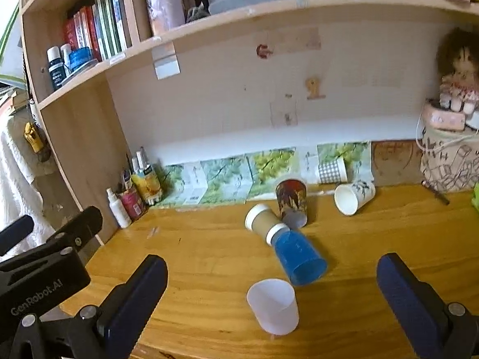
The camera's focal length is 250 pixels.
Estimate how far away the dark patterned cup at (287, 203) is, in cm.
56.9
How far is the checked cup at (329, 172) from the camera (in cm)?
67.2
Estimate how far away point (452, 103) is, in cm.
49.9
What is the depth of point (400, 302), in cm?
8.6
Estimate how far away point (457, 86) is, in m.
0.464
